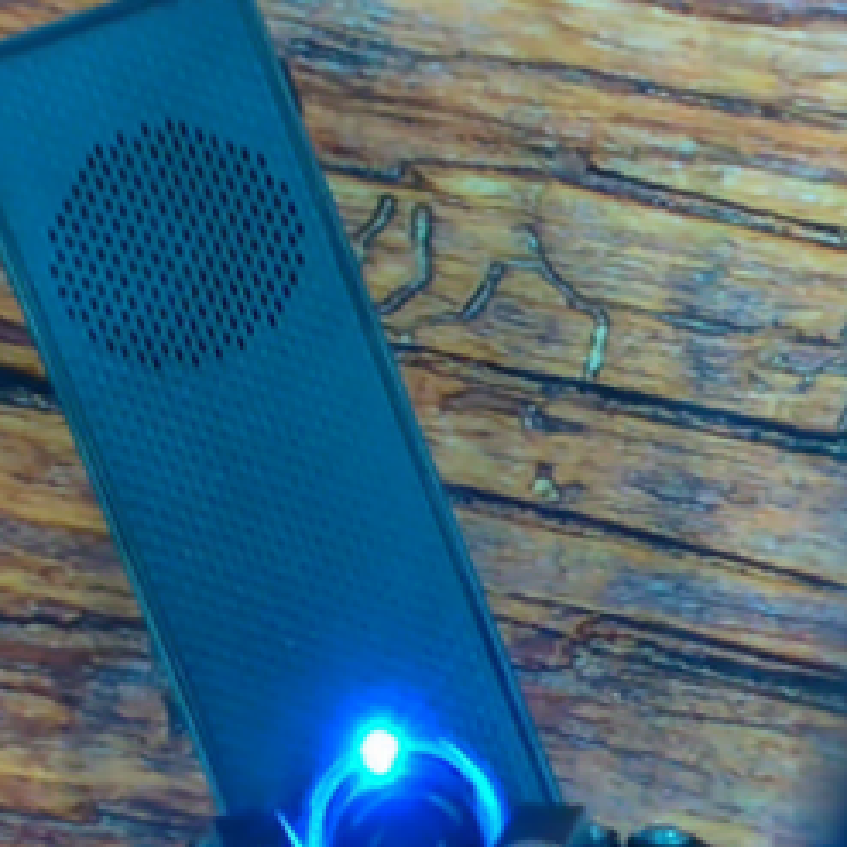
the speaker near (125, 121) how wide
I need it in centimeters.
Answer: Looks like 5.7 cm.
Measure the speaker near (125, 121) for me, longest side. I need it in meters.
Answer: Best guess, 0.137 m.
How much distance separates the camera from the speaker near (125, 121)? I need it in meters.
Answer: It's about 0.274 m away.
